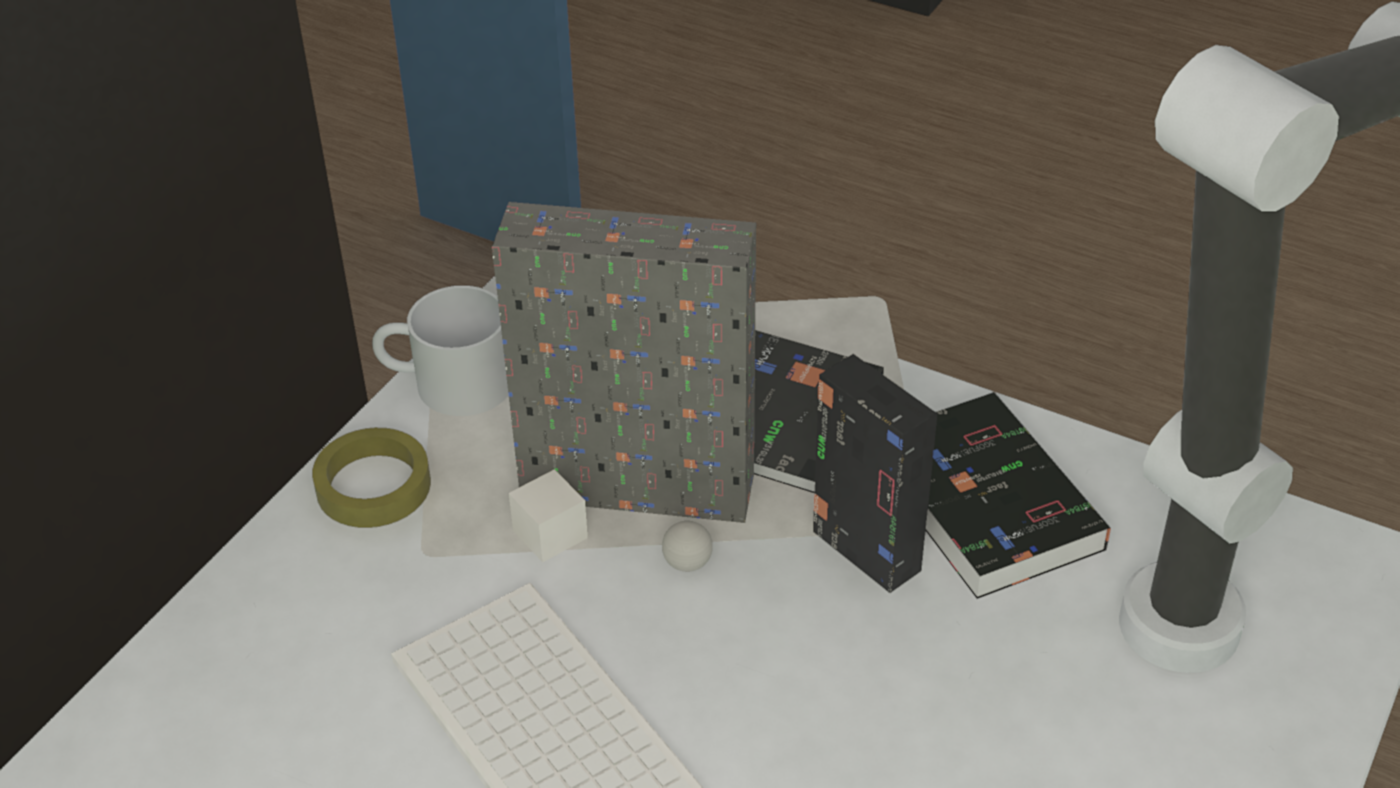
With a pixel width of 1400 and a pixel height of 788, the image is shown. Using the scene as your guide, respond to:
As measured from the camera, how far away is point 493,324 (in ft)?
5.737

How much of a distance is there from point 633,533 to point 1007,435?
0.341 meters

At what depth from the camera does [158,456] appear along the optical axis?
195.3 centimetres

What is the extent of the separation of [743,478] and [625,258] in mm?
244

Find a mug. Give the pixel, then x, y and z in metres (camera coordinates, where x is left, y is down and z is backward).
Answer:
(453, 369), at (0.221, -0.022, -1.684)

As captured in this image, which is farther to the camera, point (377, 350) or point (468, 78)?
point (468, 78)

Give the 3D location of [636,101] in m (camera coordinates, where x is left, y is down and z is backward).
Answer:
(0.119, -0.546, -3.507)

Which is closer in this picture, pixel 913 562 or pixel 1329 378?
pixel 913 562

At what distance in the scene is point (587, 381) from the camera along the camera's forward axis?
1533 millimetres

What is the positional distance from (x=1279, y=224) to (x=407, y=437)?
2.631ft

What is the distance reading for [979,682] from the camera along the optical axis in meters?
1.490

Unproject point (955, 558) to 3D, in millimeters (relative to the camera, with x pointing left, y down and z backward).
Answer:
(-214, 138, -1572)

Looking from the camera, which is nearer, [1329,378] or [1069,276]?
[1329,378]

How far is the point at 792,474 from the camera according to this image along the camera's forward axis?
164.1 centimetres

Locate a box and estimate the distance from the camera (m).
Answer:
(872, 471), 1.492 m

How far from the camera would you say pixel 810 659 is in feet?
4.952

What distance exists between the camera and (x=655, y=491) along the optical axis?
1.609 m

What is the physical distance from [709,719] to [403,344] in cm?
165.0

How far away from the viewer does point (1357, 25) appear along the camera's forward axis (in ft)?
12.035
